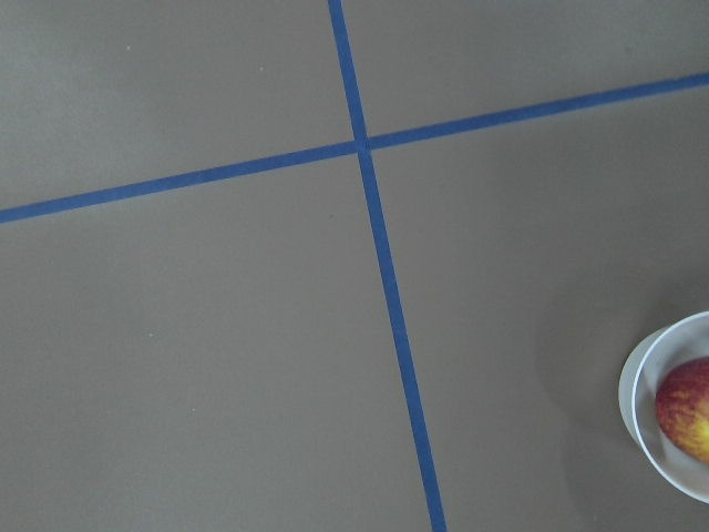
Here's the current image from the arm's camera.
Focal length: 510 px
Tell me the distance from the viewpoint to the apple seen at (689, 408). [cm] Reply in plain English. -> It's roughly 33.6 cm from the lens.
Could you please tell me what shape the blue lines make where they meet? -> A cross
What's the z-distance of pixel (130, 300) from the camera, in cm? Reply in plain English. -> About 37.8 cm.
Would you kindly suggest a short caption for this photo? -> Fruit in a white container beside crossing blue lines
Give an estimate of the distance between pixel (255, 289) and the apple seen at (689, 408). [cm] Reply in plain English. -> Estimated: 30.5 cm.
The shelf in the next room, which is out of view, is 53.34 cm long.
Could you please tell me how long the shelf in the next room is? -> 53.34 cm
How far does pixel (47, 264) lie from the point of view of this shot, in cm? Reply in plain English. -> Its depth is about 38.3 cm.
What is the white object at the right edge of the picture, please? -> It is a white, round container, like a bowl or cup.
